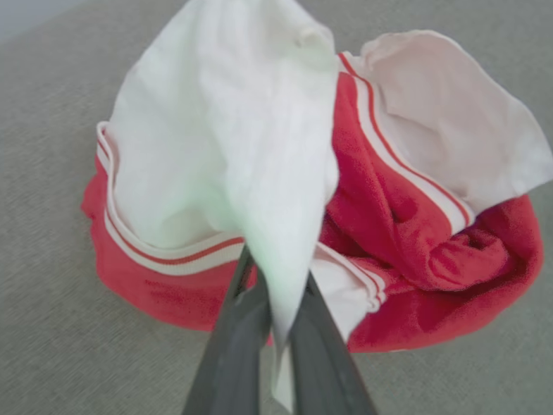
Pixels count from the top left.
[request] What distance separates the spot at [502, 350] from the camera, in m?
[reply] I'd estimate 0.228m.
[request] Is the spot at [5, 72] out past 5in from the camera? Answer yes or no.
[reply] Yes
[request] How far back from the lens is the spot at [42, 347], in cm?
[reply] I'd say 18.4cm.
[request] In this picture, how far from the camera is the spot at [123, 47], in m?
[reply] It's 0.261m away.
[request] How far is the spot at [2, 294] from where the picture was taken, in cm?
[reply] Estimated at 19.0cm.
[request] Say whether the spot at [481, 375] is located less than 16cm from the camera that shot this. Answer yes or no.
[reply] No
